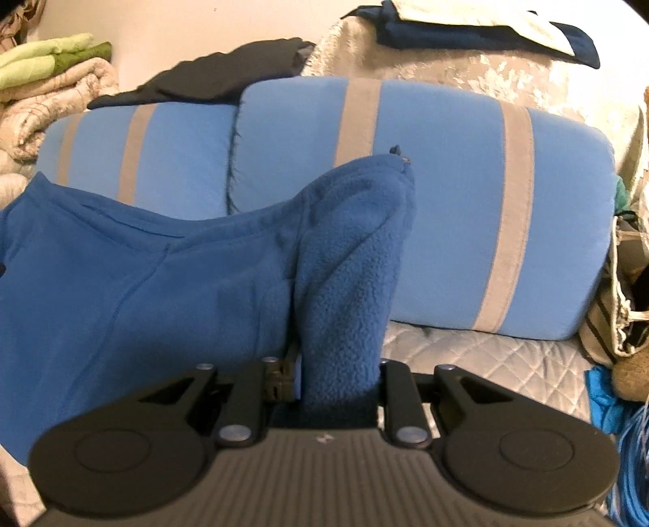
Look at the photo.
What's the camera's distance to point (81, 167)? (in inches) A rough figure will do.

About 16 in.

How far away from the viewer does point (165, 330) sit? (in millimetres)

Estimated at 159 mm.

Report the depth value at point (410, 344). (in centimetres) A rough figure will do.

Depth: 38 cm.

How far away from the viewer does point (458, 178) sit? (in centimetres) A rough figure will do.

Its depth is about 32 cm.

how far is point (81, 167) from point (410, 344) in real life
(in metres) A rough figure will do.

Best guess: 0.64 m.

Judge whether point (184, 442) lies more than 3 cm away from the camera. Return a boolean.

true

